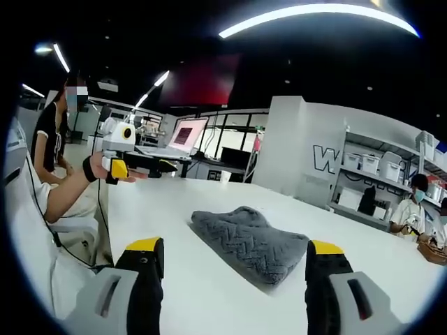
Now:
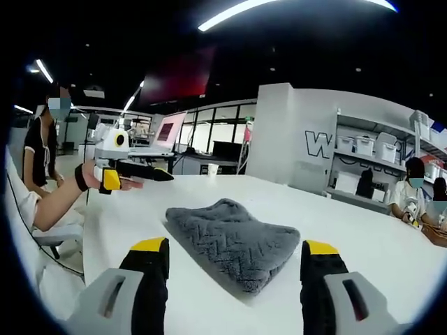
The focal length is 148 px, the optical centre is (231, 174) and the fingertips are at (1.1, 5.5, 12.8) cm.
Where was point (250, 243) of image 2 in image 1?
[273, 244]
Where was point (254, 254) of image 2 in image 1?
[277, 253]
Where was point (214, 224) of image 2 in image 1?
[241, 228]
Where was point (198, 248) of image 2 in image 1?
[227, 248]
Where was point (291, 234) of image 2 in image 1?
[303, 240]
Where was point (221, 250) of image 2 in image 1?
[249, 249]
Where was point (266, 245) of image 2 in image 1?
[285, 246]
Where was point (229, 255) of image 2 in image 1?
[257, 254]
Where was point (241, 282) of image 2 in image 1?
[267, 275]
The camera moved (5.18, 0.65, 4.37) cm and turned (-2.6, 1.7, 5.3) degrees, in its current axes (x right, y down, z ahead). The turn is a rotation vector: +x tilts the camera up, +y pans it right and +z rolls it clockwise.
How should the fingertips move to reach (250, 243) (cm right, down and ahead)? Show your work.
Same point in image 1: (273, 244)
Lens distortion: too large to triangulate
Depth by eye ≈ 20.6 cm
Right of the camera ≈ 2.8 cm
Down from the camera ≈ 10.5 cm
Offset = (right, down, depth) - fingertips = (2.8, 10.5, 20.6) - (1.1, 5.5, 12.8) = (1.7, 5.0, 7.8) cm
Is that point where the fingertips would close? no
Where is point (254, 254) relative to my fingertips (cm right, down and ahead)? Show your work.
Same point in image 1: (277, 253)
Lens distortion: too large to triangulate
Depth by eye ≈ 18.4 cm
Right of the camera ≈ 3.2 cm
Down from the camera ≈ 11.2 cm
Offset = (right, down, depth) - fingertips = (3.2, 11.2, 18.4) - (1.1, 5.5, 12.8) = (2.1, 5.7, 5.6) cm
Is that point where the fingertips would close? no
